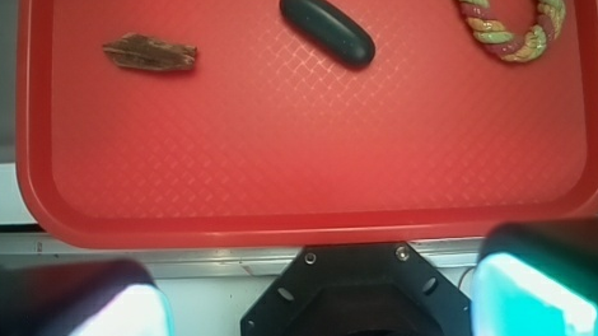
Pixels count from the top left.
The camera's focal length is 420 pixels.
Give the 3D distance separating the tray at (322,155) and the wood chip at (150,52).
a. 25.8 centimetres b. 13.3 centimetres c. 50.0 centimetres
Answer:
b.
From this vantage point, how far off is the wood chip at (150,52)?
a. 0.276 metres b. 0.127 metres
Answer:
a.
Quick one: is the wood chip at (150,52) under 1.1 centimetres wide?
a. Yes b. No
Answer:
b.
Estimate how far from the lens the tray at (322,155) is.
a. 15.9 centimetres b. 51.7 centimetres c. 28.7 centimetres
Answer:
c.
